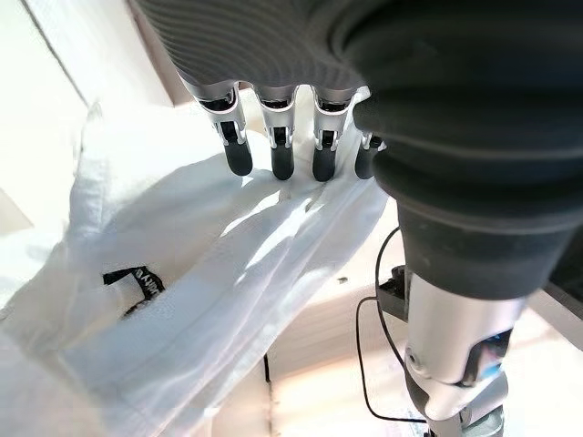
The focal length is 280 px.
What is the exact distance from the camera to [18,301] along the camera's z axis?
6.03 inches

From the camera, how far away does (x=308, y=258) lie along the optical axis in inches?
5.70

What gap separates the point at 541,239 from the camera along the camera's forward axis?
5.8 cm

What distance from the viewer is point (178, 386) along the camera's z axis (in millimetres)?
111

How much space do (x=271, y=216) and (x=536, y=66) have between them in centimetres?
10.4

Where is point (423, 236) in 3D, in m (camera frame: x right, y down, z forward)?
(0.031, 0.000, 0.071)

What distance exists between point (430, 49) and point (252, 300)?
106mm

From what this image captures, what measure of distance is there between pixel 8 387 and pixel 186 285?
8.9 cm

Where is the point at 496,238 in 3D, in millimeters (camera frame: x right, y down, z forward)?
(42, 1, 61)

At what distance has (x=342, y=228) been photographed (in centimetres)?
14.8

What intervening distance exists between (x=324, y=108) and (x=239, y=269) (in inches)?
3.14

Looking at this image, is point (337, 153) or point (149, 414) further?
point (337, 153)

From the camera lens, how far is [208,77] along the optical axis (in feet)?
0.263

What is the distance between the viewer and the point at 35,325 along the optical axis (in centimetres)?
14.4

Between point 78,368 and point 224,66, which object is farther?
point 78,368

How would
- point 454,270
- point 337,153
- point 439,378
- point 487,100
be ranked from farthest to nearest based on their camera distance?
point 337,153, point 439,378, point 454,270, point 487,100

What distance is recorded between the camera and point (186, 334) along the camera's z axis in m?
0.115
